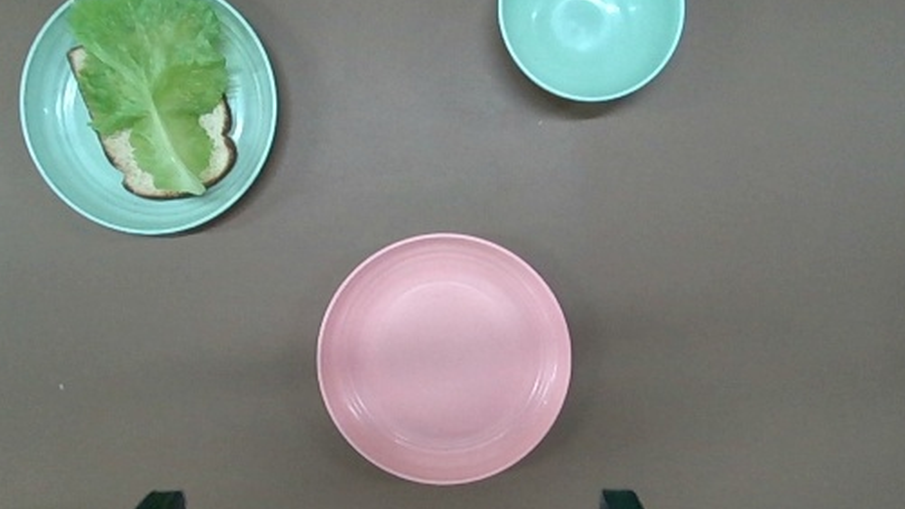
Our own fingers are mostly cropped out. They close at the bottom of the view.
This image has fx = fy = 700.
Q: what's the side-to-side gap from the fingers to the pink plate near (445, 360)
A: 0.014 m right
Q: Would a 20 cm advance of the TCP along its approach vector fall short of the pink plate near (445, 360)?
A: yes
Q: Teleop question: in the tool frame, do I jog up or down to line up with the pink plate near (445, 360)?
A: down
